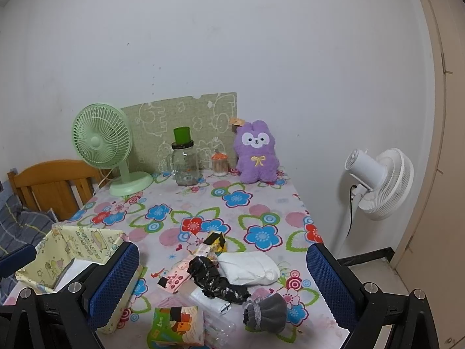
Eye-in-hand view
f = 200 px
If the picture stays fixed, which way must the frame move to put the green desk fan in the centre, right or left? Left.
If the green desk fan is tapped gently on its left side as the camera sees it, so it shifts a bit, are the purple plush rabbit and the green desk fan closer together or further apart afterwards? Closer together.
